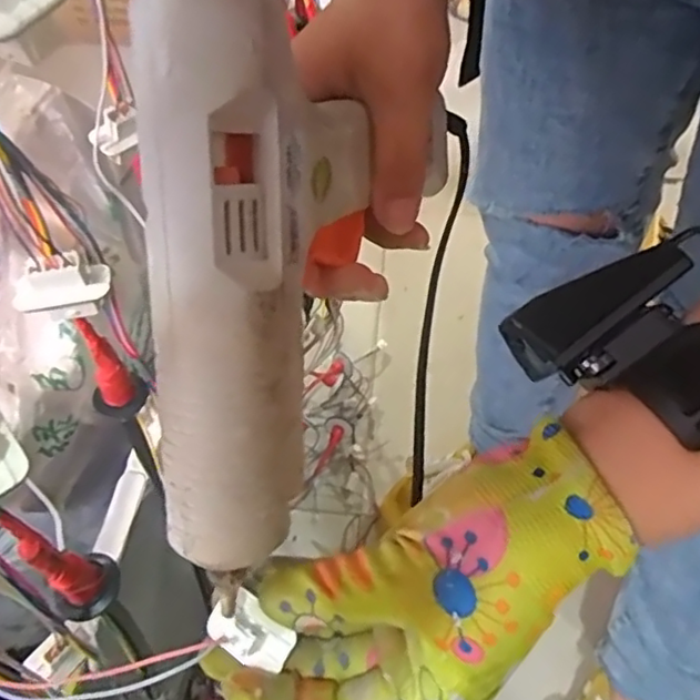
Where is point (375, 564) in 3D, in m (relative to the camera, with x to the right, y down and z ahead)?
(0.008, 0.072, 0.228)

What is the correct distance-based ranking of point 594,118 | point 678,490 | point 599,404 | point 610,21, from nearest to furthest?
point 678,490
point 599,404
point 610,21
point 594,118

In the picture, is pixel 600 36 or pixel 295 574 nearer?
pixel 295 574

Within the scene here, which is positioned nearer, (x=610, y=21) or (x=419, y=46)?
(x=419, y=46)

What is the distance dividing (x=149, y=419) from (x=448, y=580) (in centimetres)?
26.6

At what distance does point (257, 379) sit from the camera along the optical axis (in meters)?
0.195

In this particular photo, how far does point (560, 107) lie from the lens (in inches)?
18.17

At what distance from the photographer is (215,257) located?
180 millimetres

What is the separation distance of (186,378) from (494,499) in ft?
0.358

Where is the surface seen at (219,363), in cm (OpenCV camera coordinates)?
(-3.7, 0.4, 18.9)

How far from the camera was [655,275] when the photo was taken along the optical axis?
258 mm

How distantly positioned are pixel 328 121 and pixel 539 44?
0.938 feet

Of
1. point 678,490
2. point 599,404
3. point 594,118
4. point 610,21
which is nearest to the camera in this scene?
point 678,490

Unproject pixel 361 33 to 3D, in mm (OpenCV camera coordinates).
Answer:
(4, -111, 233)

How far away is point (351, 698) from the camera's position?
23.3cm

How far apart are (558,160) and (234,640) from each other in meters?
0.408

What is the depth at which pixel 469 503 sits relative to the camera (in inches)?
8.95

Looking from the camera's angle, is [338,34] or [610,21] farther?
[610,21]

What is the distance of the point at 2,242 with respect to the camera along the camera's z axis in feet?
1.532

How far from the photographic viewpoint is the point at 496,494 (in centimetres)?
22.8

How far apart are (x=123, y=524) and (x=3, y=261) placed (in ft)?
0.683

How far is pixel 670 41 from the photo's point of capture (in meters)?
0.418
